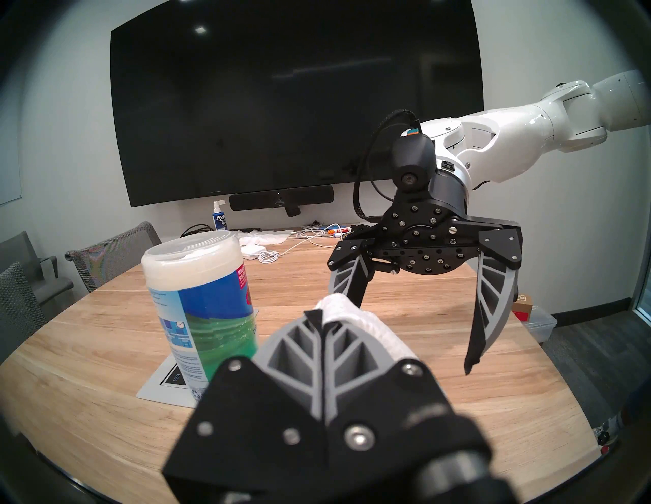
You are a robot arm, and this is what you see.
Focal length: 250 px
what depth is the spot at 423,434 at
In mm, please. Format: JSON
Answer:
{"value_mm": 49}
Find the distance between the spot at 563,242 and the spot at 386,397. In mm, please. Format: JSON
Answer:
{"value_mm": 1693}
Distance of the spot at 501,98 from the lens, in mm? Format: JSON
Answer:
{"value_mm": 921}
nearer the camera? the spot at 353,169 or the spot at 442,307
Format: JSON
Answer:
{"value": "spot at 442,307"}
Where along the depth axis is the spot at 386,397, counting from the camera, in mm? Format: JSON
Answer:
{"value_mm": 62}
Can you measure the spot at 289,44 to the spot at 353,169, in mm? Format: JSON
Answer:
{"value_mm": 553}
